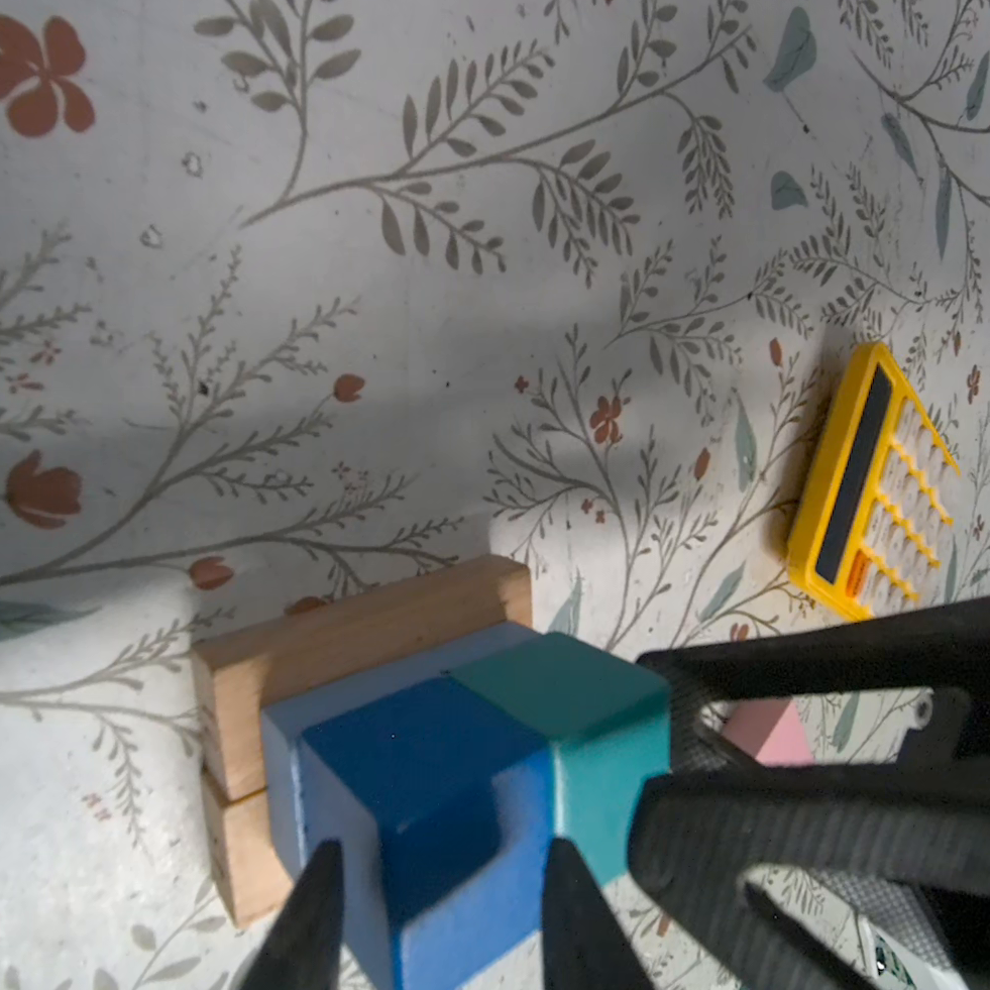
(1) Seen from the wrist camera, is moving the dark blue block at 424,775 toward the yellow calculator a move to the right or to the left?
Solution: right
(2) Direction in the image for moving the yellow calculator to the dark blue block at 424,775? Answer up or down.
Solution: down
(3) Which way must the tan block at 269,661 move to reach the dark blue block at 424,775, left or right?
Solution: right
